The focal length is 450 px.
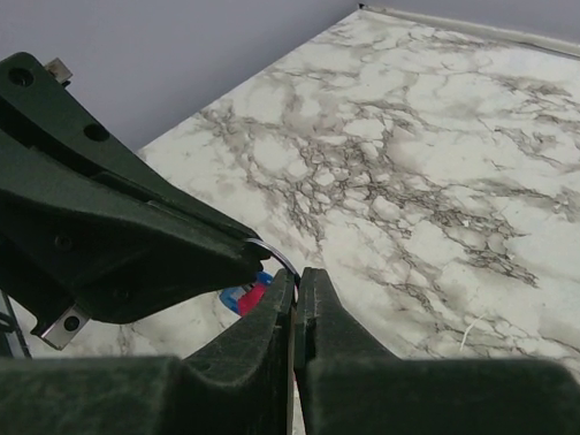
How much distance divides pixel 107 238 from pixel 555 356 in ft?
1.06

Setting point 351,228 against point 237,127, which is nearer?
point 351,228

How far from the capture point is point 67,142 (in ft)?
0.55

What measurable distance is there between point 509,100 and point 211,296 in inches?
16.51

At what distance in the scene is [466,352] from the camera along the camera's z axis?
1.141ft

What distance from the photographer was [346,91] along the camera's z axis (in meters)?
0.65

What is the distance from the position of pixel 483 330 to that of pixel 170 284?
10.99 inches

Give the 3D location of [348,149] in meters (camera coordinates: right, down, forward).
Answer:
(0.072, -0.084, 0.558)

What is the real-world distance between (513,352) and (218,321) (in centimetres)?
26.2

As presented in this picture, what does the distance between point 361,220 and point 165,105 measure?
42.1 cm

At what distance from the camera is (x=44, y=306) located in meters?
0.19

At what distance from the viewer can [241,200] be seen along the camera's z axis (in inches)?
21.59

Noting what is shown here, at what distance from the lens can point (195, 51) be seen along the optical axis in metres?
0.73

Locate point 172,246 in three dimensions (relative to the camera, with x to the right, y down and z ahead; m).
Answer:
(-0.039, 0.010, 0.155)

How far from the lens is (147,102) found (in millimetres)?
719

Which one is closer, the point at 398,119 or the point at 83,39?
the point at 398,119

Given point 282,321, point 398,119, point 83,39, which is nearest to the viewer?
point 282,321

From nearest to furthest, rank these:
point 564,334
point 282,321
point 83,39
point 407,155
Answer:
1. point 282,321
2. point 564,334
3. point 407,155
4. point 83,39

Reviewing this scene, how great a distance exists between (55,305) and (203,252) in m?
0.08

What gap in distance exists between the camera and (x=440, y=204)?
18.00 inches

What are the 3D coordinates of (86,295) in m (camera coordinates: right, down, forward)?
(-0.079, 0.030, 0.181)

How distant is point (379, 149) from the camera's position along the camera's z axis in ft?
1.78

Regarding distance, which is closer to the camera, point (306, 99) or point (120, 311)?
point (120, 311)
